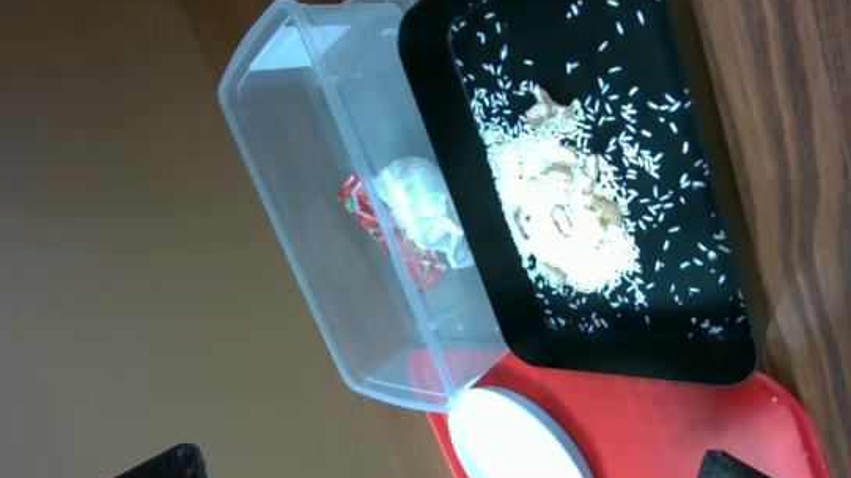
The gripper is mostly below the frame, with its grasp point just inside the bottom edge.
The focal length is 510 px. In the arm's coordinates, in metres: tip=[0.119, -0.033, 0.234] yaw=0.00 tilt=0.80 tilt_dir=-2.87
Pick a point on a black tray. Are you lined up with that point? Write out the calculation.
Black tray: pixel (659, 341)
Going straight down, the gripper lands at: (820, 128)
Offset right in the image ≈ -0.036 m
Offset up in the image ≈ -0.156 m
Image right, in the arm's axes = (cos(yaw), sin(yaw)) = (cos(0.00), sin(0.00)) = (1.000, 0.000)
Image up, in the arm's axes = (-sin(yaw), cos(yaw)) = (0.000, 1.000)
Move = offset right · image right + offset up · image up = -0.036 · (1.000, 0.000) + (-0.156) · (0.000, 1.000) = (-0.036, -0.156) m
Target = tip + move = (0.119, -0.033) + (-0.036, -0.156) = (0.083, -0.189) m
Length of the move = √((-0.036)² + (-0.156)²) = 0.160 m
Lined up (within 0.02 m)? 0.160 ≥ 0.02, so no
